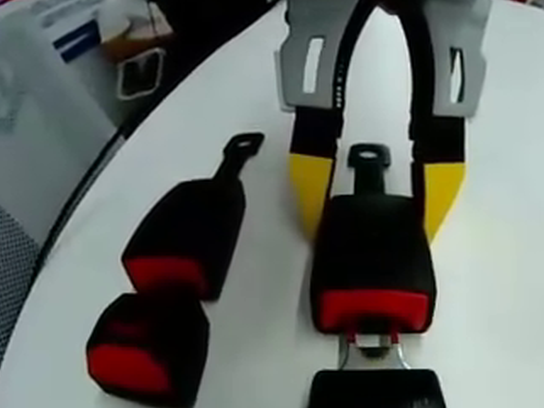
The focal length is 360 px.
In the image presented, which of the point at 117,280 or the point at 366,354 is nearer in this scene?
the point at 366,354

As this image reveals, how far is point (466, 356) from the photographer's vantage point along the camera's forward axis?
12.9cm

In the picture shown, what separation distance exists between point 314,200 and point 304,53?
0.235 ft

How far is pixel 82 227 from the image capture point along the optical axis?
254mm

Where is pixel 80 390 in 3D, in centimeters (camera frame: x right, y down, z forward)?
(-10.7, 8.7, 15.2)

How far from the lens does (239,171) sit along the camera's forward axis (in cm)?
25.6

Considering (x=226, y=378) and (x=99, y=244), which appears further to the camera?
(x=99, y=244)

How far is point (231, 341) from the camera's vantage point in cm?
15.9

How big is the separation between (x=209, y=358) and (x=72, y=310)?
0.345 ft

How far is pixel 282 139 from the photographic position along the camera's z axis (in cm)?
28.7

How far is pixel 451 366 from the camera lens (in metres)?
0.127

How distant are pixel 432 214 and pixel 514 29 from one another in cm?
75.3

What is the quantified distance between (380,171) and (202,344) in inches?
5.69

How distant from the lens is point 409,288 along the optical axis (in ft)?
0.423

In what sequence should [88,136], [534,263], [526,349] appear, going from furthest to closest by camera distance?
[88,136], [534,263], [526,349]

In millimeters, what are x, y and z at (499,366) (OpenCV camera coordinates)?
(97, 69, 122)

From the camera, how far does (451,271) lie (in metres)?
0.165

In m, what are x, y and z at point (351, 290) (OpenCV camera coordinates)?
(0.031, 0.033, 0.134)

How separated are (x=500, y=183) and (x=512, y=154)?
4.8cm

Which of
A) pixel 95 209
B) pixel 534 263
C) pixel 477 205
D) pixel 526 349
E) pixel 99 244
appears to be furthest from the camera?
pixel 95 209

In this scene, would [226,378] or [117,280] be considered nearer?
[226,378]

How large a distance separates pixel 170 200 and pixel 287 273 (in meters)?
0.079

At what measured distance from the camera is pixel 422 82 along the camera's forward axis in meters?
0.156
